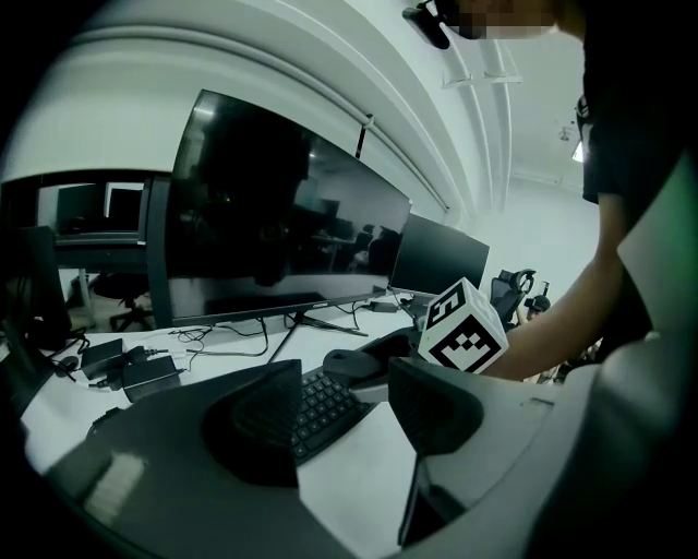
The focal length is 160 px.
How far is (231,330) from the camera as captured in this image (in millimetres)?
368

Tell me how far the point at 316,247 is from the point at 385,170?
99.2 cm

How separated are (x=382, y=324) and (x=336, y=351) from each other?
15.53 inches

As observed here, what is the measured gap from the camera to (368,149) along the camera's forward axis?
845 mm

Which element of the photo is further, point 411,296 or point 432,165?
point 432,165

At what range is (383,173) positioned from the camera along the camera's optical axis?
990 millimetres

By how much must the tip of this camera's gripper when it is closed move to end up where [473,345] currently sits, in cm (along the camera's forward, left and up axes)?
(1.0, -10.4, -0.6)

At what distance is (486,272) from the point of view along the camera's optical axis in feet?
7.597

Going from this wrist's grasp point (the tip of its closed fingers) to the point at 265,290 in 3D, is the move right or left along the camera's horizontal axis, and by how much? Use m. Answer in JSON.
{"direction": "left", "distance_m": 0.166}

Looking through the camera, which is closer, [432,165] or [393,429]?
[393,429]

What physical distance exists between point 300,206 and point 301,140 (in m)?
0.121

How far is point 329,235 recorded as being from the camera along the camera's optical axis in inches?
13.97

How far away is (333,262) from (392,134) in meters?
1.073

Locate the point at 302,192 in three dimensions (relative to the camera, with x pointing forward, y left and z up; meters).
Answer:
(0.276, 0.083, 0.157)

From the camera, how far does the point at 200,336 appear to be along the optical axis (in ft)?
0.993

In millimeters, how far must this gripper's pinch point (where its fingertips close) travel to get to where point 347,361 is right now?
131

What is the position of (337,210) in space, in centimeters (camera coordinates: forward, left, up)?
(34.4, 2.3, 14.9)

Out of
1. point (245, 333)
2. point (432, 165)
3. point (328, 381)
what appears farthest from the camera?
point (432, 165)

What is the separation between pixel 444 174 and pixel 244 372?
5.722 ft

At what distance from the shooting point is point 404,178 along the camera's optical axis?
115.5 cm

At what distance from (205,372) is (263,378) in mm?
313

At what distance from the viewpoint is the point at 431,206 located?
64.37 inches

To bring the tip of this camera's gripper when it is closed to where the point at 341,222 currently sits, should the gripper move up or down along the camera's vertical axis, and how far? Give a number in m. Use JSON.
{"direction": "up", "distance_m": 0.182}

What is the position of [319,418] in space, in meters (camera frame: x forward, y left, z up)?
(0.212, 0.046, -0.222)

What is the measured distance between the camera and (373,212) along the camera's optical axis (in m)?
0.425

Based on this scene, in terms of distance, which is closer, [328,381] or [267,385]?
[267,385]

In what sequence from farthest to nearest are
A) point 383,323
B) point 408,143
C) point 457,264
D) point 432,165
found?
point 432,165
point 408,143
point 457,264
point 383,323
